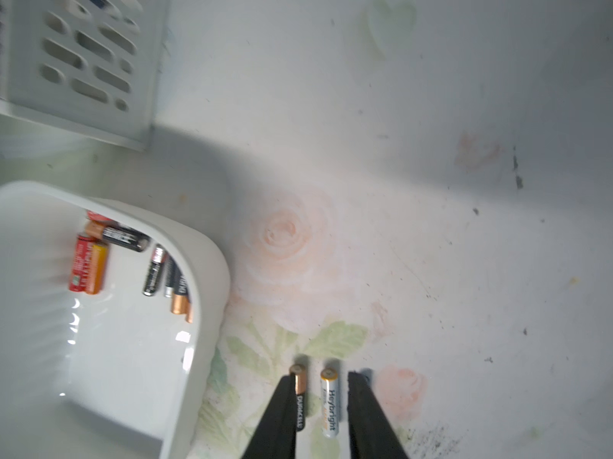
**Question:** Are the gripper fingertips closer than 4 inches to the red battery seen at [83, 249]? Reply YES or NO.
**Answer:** NO

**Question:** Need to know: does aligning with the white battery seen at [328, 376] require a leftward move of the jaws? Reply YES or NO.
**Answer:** NO

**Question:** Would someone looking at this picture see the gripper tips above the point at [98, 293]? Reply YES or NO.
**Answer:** NO

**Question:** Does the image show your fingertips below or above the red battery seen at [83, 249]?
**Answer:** below

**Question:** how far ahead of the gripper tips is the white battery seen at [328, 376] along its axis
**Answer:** 7 centimetres

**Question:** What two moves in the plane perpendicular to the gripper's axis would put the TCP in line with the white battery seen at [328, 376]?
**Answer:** right 1 centimetre; down 10 centimetres

